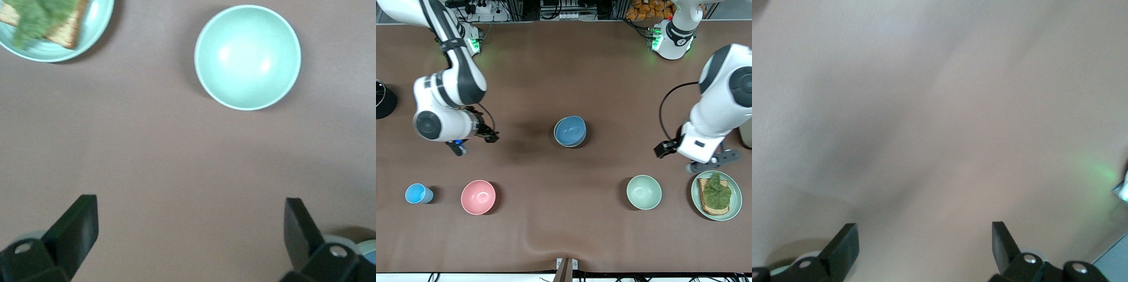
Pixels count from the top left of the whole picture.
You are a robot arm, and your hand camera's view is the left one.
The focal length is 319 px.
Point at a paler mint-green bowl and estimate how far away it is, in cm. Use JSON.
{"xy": [247, 56], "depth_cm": 45.1}
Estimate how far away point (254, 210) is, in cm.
49.2
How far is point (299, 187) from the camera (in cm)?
48.5
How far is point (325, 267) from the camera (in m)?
0.096
